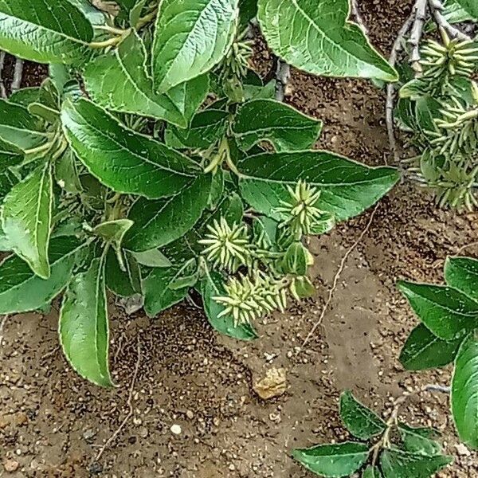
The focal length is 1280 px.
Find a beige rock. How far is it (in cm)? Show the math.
Pixel: (271, 384)
Edges: (257, 394), (285, 373)
Apparent size = sqrt((285 - 257)**2 + (394 - 373)**2) = 35 px
True size ~ 1.4 cm
Depth = focal length * true size / apparent size = 1280 * 1.4 / 35 = 51.2 cm
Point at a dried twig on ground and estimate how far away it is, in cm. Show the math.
Pixel: (335, 280)
Edges: (297, 354), (377, 204)
Apparent size = sqrt((377 - 297)**2 + (354 - 204)**2) = 170 px
True size ~ 6.7 cm
Depth = focal length * true size / apparent size = 1280 * 6.7 / 170 = 50.4 cm
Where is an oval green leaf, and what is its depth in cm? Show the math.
Pixel: (320, 174)
Edges: (240, 178), (392, 186)
Apparent size = sqrt((392 - 240)**2 + (186 - 178)**2) = 152 px
True size ~ 4.3 cm
Depth = focal length * true size / apparent size = 1280 * 4.3 / 152 = 36.2 cm
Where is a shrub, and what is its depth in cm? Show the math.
Pixel: (375, 447)
Edges: (294, 450), (452, 458)
Apparent size = sqrt((452 - 294)**2 + (458 - 450)**2) = 158 px
True size ~ 5.6 cm
Depth = focal length * true size / apparent size = 1280 * 5.6 / 158 = 45.4 cm
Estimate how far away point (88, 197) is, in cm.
37.4
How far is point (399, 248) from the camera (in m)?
0.505
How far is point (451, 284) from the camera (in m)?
0.373
